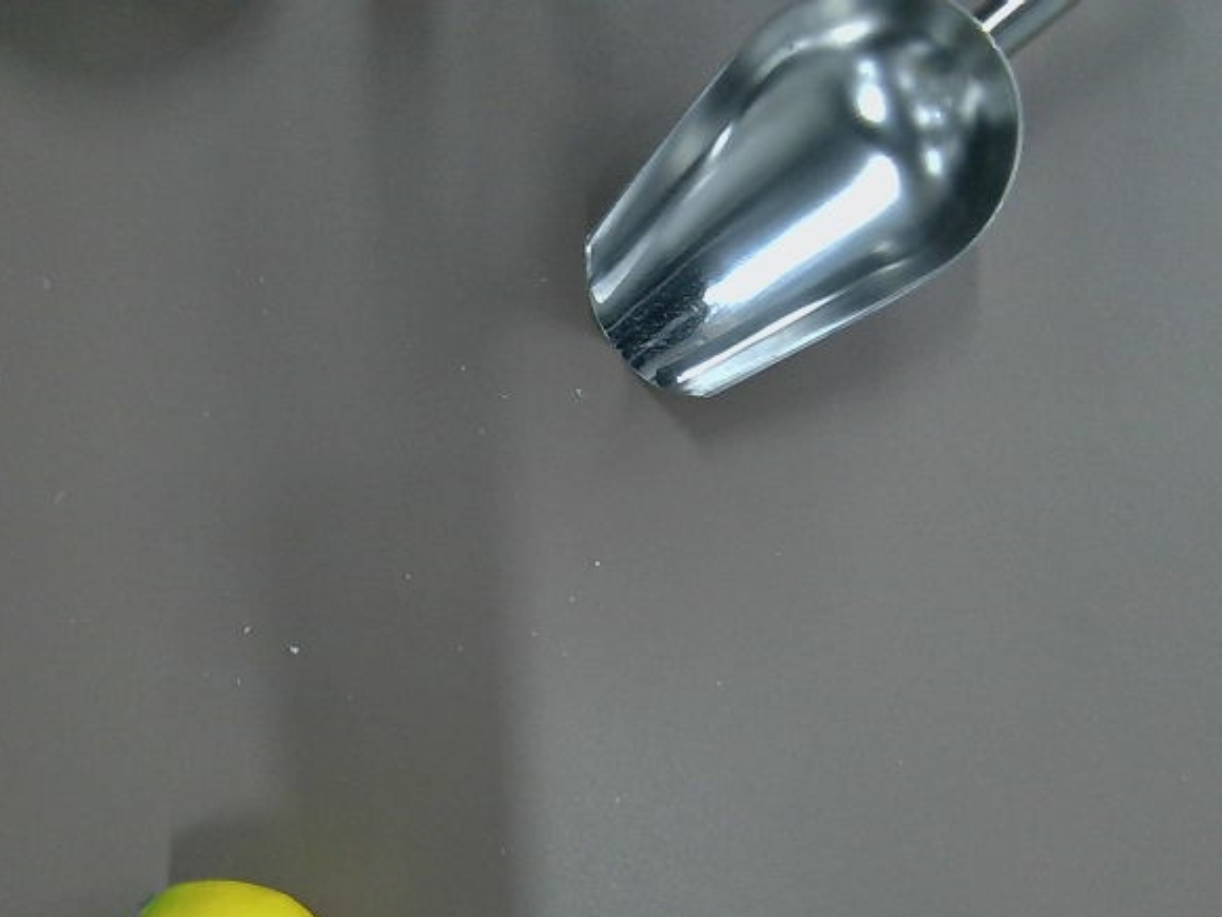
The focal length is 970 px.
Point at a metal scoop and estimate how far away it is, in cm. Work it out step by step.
Pixel: (840, 162)
Edge pixels: (731, 61), (940, 270)
Size in pixels = sqrt((940 - 731)^2 + (270 - 61)^2) = 296 px
Real size ≈ 9.8 cm
Depth = focal length * real size / size in pixels = 970 * 9.8 / 296 = 32.1 cm
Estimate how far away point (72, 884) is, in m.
0.375
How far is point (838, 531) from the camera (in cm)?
34.7
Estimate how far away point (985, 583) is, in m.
0.342
